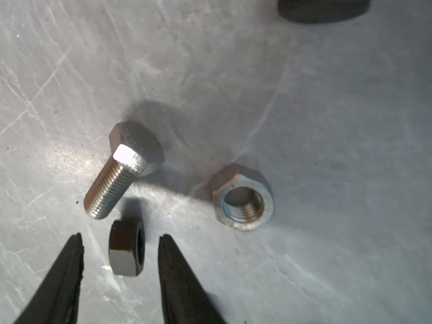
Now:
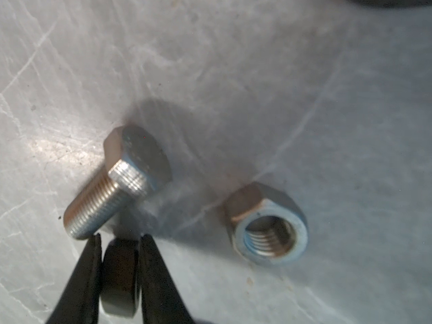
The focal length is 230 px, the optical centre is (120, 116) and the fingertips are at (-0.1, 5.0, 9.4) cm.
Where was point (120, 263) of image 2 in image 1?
[125, 235]
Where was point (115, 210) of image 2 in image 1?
[123, 189]
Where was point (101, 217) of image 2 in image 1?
[113, 196]
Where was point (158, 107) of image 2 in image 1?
[152, 106]
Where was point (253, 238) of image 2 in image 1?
[233, 209]
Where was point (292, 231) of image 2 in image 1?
[262, 201]
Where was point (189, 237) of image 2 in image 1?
[184, 214]
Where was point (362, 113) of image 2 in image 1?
[310, 103]
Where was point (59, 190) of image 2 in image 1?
[76, 178]
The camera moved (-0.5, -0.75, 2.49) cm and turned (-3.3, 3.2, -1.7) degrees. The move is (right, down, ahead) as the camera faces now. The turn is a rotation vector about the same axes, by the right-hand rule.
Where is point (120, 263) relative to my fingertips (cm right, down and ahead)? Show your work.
Same point in image 1: (125, 235)
Lens distortion: small
Corrected for the turn = (125, 235) rotated by (3.3, -3.2, 1.7) degrees = (109, 219)
Parallax in y = 219 - 263 = -44 px
Pixels from centre = 219 - 116 = 103 px
Depth = (focal length × move down - pixels from centre × move ahead) / parallax = (230 × (-0.75) - 103 × 2.49) / (-44) = (-172.5 - 256.47) / (-44) = -428.97 / (-44) = 9.7 cm
Right of the camera ≈ 0.0 cm
Down from the camera ≈ 5.8 cm
From the fingertips = (right, down, depth) - fingertips = (0.0, 5.8, 9.7) - (-0.1, 5.0, 9.4) = (0.1, 0.8, 0.3) cm
Between the fingers? yes
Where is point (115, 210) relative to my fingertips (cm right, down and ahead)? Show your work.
Same point in image 1: (123, 189)
Lens distortion: small
Corrected for the turn = (123, 189) rotated by (3.3, -3.2, 1.7) degrees = (108, 175)
Parallax in y = 175 - 210 = -35 px
Pixels from centre = 175 - 116 = 59 px
Depth = (focal length × move down - pixels from centre × move ahead) / parallax = (230 × (-0.75) - 59 × 2.49) / (-35) = (-172.5 - 146.91) / (-35) = -319.41 / (-35) = 9.1 cm
Right of the camera ≈ -0.2 cm
Down from the camera ≈ 3.5 cm
From the fingertips = (right, down, depth) - fingertips = (-0.2, 3.5, 9.1) - (-0.1, 5.0, 9.4) = (-0.1, -1.5, -0.3) cm
Between the fingers? maybe
